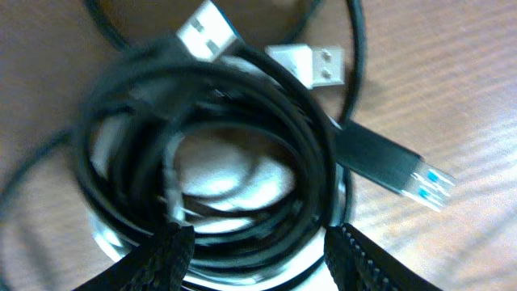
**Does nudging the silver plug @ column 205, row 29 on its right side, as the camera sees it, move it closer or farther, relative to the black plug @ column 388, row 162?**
farther

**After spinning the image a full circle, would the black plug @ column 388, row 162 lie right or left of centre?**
right

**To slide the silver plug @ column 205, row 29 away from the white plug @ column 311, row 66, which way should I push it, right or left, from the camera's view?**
left

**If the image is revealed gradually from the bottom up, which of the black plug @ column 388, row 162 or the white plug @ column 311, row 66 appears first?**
the black plug

